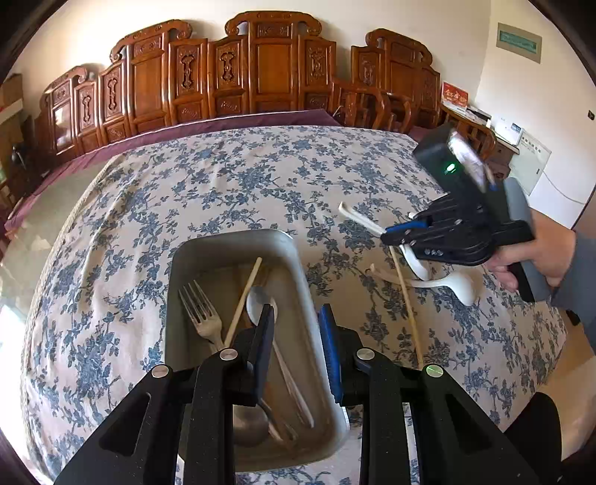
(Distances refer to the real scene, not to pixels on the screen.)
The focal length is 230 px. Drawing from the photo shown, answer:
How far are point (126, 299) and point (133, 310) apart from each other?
2.1cm

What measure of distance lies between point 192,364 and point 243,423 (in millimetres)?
73

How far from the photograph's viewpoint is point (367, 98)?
0.776m

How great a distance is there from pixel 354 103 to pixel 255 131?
0.580 metres

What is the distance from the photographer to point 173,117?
3.122 ft

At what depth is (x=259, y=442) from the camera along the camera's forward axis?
14.3 cm

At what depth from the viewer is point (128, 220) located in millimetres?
304

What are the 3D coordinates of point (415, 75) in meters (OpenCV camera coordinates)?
(0.779, -1.174, 1.013)

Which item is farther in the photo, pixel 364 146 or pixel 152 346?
pixel 364 146

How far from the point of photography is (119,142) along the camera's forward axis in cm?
87.7

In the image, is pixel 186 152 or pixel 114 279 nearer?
pixel 114 279

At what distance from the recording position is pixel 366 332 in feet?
0.714

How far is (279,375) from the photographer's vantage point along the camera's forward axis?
0.187 meters

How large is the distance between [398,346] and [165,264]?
0.951 ft

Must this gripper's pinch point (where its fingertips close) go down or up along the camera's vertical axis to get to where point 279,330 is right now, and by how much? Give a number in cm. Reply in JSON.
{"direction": "down", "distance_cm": 4.1}

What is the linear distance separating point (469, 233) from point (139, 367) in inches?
13.19

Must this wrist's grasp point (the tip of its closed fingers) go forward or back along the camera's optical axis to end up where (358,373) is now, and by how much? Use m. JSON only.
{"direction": "back", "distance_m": 0.060}

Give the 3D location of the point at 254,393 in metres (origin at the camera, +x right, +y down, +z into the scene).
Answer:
(-0.015, 0.047, 0.066)

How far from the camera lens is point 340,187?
0.381m

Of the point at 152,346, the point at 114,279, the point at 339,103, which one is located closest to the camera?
the point at 152,346

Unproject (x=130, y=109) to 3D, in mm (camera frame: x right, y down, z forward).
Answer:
(-943, -814, 832)

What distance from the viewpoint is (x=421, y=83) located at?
1.051m

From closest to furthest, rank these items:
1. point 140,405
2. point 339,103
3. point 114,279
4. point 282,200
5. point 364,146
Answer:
point 140,405 → point 114,279 → point 282,200 → point 364,146 → point 339,103

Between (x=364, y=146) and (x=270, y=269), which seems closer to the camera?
(x=270, y=269)

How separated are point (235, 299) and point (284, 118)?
3.378ft

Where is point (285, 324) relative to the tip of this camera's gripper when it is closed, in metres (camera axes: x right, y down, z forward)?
(-0.012, 0.036, 0.090)

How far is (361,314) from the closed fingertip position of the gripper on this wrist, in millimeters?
126
